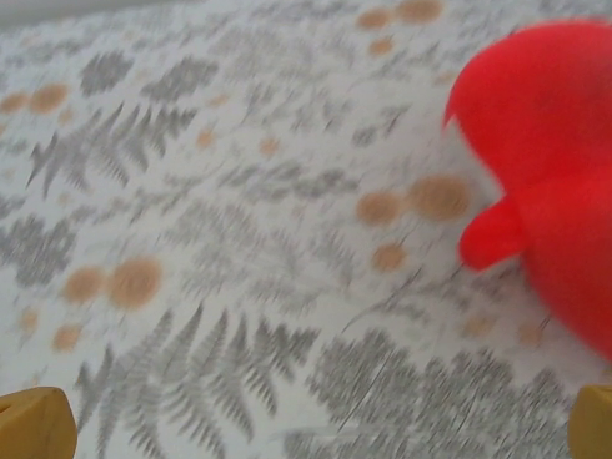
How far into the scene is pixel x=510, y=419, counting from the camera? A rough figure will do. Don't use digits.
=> Twenty-five centimetres
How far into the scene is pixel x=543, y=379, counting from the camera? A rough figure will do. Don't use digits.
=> Twenty-five centimetres
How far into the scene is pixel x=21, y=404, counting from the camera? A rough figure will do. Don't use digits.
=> Eight centimetres
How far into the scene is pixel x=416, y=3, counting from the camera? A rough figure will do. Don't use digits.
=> Forty-four centimetres
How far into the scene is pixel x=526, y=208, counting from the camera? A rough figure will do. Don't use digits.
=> Twenty-four centimetres
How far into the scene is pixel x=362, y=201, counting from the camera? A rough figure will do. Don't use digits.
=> Thirty-four centimetres
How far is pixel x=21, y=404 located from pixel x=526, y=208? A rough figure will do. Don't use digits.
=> Twenty-three centimetres
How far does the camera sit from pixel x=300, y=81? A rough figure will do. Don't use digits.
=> Forty-two centimetres
